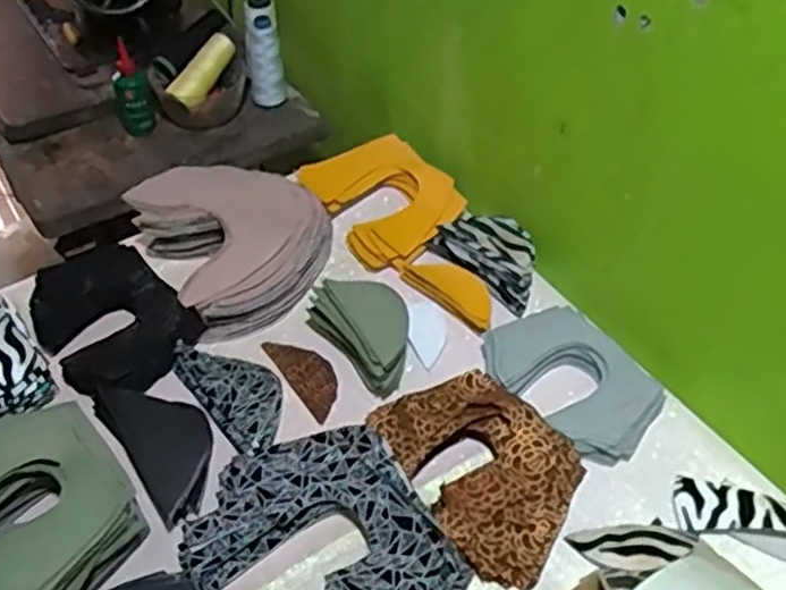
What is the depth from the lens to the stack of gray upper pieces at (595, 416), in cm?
71.2
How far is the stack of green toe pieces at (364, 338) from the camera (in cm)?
74.0
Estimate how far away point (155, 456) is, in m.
0.662
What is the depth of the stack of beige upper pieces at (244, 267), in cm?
81.8
